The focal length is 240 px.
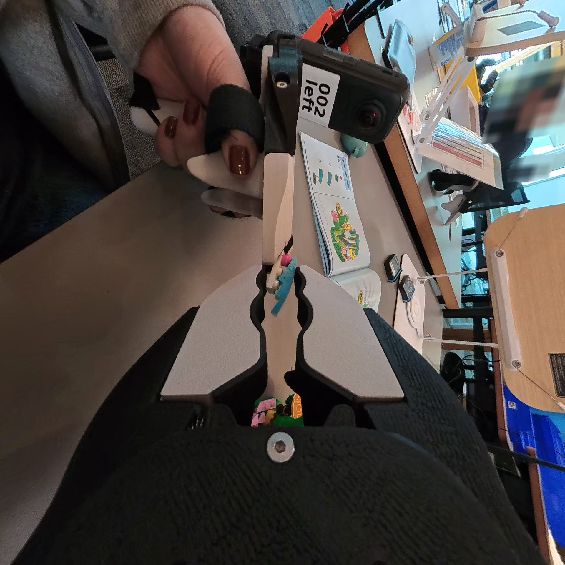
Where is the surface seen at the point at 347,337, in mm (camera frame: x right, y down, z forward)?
(22, 19, 81)

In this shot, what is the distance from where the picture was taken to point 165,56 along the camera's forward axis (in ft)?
0.438

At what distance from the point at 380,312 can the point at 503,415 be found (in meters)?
1.494

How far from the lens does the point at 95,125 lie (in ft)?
0.774

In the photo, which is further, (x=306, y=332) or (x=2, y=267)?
(x=2, y=267)

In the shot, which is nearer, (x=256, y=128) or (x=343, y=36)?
(x=256, y=128)

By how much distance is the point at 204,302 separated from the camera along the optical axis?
0.321 feet

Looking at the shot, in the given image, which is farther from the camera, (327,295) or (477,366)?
(477,366)

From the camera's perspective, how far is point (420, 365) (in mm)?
72

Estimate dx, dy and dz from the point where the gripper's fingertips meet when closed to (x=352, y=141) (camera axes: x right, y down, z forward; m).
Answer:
(0.113, -0.221, 0.240)

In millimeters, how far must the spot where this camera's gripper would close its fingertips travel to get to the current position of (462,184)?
726

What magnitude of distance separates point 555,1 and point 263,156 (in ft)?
1.947

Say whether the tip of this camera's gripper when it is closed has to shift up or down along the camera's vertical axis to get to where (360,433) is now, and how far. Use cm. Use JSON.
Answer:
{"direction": "down", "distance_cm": 4.1}

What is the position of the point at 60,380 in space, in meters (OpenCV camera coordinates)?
(-0.122, 0.054, 0.130)

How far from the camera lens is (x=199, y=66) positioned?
0.128 metres

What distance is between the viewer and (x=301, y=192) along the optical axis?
30.5 cm

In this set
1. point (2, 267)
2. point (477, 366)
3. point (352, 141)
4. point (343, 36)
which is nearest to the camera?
point (2, 267)

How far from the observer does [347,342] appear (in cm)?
7.9

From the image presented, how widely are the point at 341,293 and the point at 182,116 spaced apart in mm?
142

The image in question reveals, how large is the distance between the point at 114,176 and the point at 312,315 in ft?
1.123

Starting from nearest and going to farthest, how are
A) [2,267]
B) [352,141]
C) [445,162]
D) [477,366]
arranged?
[2,267] < [352,141] < [445,162] < [477,366]

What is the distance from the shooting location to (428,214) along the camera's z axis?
0.569 m

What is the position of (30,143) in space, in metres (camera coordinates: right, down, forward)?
(-0.236, -0.130, 0.222)

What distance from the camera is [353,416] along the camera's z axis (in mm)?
58

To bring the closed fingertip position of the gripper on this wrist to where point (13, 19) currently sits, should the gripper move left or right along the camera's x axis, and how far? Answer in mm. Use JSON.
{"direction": "left", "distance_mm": 160}

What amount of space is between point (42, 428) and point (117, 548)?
0.442 feet

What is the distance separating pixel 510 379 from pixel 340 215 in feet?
1.353
